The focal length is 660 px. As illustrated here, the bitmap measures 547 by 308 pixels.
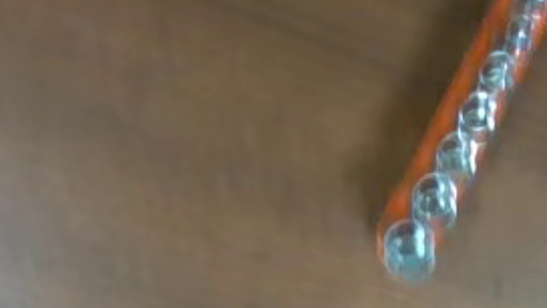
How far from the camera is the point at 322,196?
0.700 feet

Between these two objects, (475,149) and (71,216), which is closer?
(475,149)

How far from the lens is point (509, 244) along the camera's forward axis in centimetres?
21.2

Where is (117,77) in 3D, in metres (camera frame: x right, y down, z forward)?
(-0.047, -0.023, 0.211)

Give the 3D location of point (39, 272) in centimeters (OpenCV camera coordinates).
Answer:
(-7.7, 4.0, 22.2)

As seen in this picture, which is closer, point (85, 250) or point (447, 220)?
point (447, 220)

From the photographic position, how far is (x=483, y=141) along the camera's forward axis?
0.658 ft

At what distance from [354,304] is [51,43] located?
127 millimetres

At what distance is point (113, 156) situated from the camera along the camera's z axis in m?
0.215

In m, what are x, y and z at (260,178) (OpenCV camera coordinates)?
(-0.004, 0.008, 0.214)

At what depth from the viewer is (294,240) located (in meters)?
0.216

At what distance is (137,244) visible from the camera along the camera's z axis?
0.219m

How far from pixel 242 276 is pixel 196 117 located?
0.179ft

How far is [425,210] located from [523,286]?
54 millimetres

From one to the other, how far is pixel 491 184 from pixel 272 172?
72 millimetres

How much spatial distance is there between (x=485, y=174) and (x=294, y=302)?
77 millimetres

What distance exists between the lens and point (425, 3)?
203 millimetres

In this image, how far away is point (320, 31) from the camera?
0.206m

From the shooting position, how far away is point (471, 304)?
0.216 meters

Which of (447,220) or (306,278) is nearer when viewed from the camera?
(447,220)

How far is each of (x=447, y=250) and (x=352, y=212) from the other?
3.5cm
